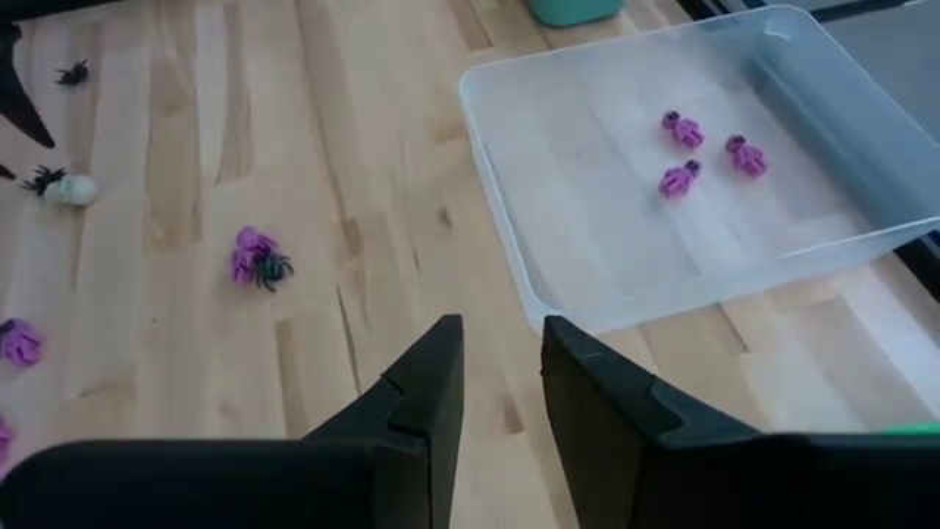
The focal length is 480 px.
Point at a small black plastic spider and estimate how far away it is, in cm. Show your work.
Pixel: (272, 263)
Edge pixels: (273, 253), (273, 291)
Apparent span = 291 - 253 = 38 px
Actual span ~ 2.6 cm
Depth = focal length * actual span / apparent span = 480 * 2.6 / 38 = 32.8 cm
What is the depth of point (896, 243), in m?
0.27
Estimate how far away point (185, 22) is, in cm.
46.7
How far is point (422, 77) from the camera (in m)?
0.41
